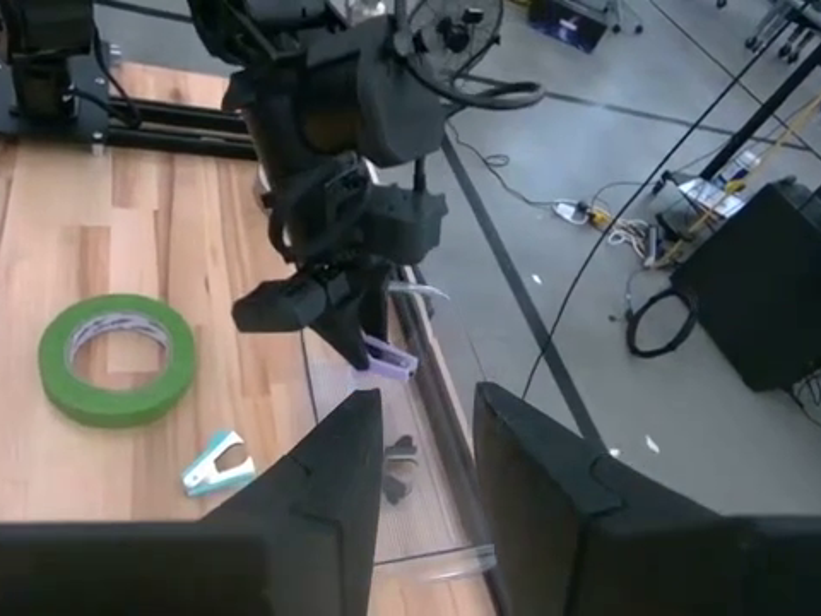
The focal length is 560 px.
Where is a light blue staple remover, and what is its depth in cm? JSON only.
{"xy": [204, 479], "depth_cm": 43.2}
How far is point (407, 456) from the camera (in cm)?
49.4
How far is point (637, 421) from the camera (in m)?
1.861
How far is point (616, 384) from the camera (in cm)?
194.4
